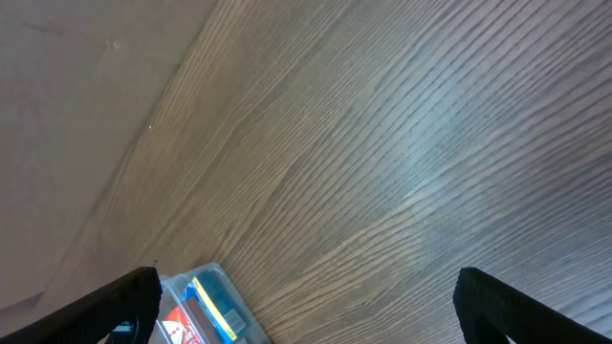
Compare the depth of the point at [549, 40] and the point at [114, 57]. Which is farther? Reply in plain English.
My answer is the point at [114, 57].
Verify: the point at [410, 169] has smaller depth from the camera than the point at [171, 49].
Yes
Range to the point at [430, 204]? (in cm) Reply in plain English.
It's roughly 33.2cm from the lens.
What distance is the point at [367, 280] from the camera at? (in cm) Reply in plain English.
I'd say 37.7cm.
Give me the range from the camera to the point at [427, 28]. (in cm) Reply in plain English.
Approximately 31.3cm.
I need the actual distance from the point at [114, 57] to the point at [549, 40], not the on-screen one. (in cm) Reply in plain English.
About 50.1cm.
